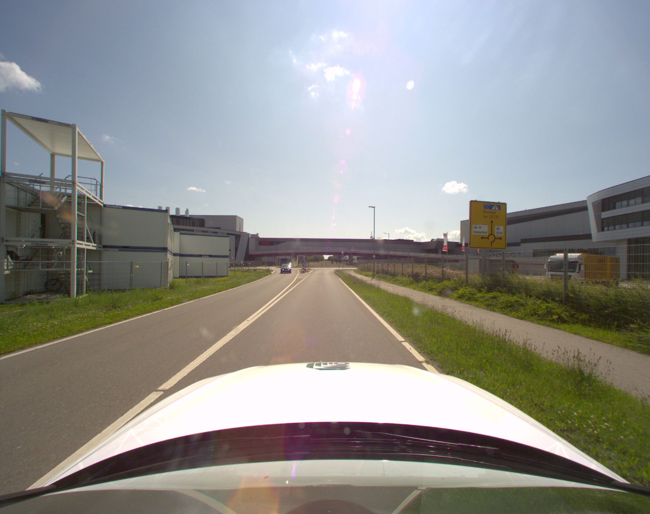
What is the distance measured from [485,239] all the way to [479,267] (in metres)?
2.11

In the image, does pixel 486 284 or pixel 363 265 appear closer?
pixel 486 284

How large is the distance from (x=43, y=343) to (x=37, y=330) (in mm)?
924

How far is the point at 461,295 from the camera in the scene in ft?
37.2

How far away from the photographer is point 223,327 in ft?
20.8

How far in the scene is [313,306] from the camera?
924 centimetres

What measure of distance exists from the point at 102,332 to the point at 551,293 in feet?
39.4

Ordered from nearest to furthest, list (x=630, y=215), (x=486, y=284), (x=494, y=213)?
(x=486, y=284) → (x=494, y=213) → (x=630, y=215)

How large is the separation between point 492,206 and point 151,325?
14.6 meters

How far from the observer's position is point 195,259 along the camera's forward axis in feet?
112

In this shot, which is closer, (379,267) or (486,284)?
(486,284)

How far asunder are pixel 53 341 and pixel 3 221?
36.1ft

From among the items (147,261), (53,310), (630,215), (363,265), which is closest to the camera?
(53,310)

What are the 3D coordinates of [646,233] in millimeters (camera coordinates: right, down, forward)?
(56860, -4085, 46572)

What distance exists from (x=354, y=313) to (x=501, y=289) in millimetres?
6057

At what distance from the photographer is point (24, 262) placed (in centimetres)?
1201

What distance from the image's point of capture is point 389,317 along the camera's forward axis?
7017 millimetres

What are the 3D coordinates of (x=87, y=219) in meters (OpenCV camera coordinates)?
(-15.12, -2.31, 16.68)

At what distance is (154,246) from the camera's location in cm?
1831

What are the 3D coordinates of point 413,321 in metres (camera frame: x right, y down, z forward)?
(2.09, 1.50, 6.16)

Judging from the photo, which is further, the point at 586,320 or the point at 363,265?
the point at 363,265

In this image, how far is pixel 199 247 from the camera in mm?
34447

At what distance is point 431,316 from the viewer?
628cm
